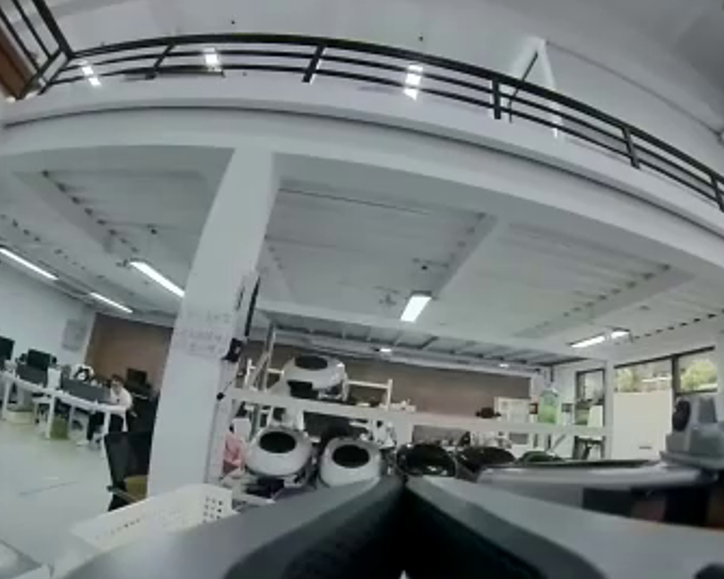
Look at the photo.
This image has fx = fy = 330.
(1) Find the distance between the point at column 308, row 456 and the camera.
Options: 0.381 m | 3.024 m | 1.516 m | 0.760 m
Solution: 1.516 m
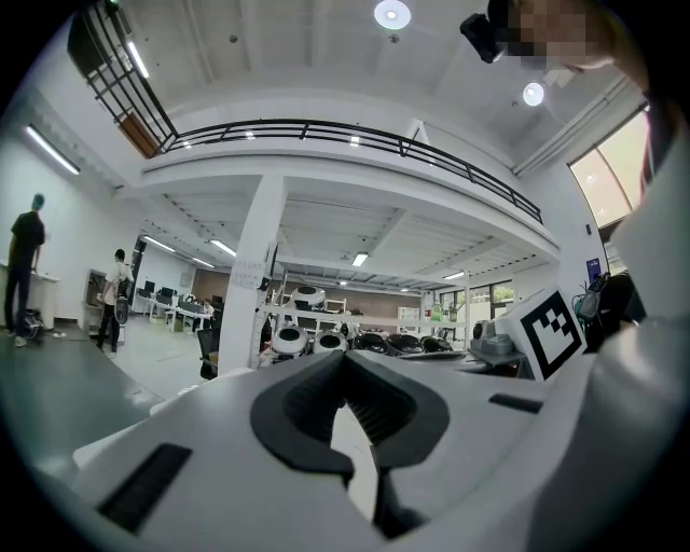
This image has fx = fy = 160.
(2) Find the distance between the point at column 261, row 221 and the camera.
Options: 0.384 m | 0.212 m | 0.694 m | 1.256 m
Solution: 1.256 m
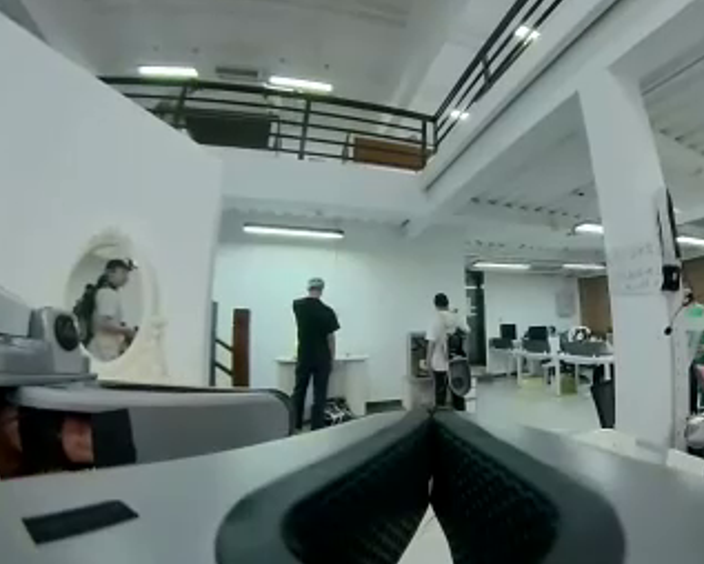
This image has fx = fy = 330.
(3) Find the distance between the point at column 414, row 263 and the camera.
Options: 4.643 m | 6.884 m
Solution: 4.643 m
